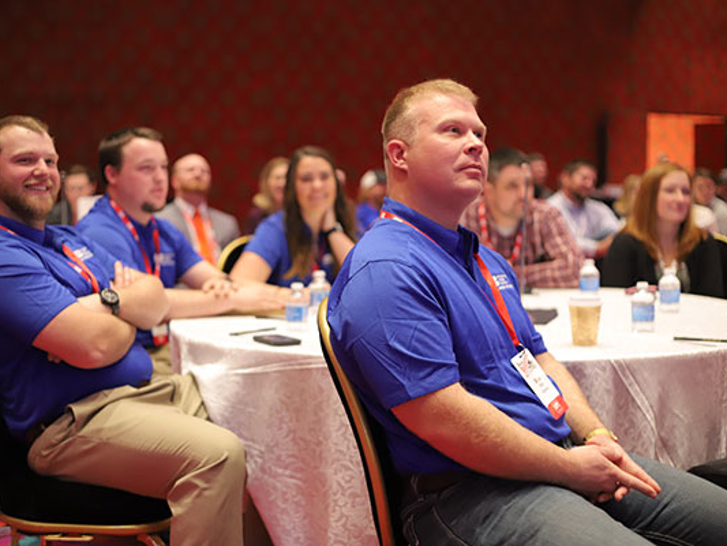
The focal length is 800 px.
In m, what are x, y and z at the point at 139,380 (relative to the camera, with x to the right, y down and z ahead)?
(-0.61, 0.29, 2.18)

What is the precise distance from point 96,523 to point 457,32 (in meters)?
8.49

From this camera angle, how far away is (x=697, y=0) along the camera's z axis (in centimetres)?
1034

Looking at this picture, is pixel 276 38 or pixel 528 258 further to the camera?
pixel 276 38

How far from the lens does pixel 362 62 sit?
8861 mm

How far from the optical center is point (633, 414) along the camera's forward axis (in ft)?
6.79

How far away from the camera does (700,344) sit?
7.17ft

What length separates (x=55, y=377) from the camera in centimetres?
195

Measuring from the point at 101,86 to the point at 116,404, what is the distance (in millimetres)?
6256

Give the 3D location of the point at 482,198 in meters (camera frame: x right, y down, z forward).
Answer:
(0.53, -0.33, 3.60)

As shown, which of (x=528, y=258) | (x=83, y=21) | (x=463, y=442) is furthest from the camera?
(x=83, y=21)

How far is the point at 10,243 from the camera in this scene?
2.01 metres

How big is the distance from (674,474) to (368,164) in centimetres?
752

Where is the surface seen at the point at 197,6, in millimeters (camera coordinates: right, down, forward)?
(-1657, -2655, 7953)

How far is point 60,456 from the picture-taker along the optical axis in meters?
1.86

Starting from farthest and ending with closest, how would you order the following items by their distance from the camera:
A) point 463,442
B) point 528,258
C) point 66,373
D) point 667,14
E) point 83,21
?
point 667,14
point 83,21
point 528,258
point 66,373
point 463,442

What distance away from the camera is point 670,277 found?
279 centimetres

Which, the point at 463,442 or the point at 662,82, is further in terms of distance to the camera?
the point at 662,82

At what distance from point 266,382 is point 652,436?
39.9 inches

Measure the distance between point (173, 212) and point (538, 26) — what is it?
586 cm

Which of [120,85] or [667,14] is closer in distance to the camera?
[120,85]

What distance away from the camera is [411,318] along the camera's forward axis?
1.35m

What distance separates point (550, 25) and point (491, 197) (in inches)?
285
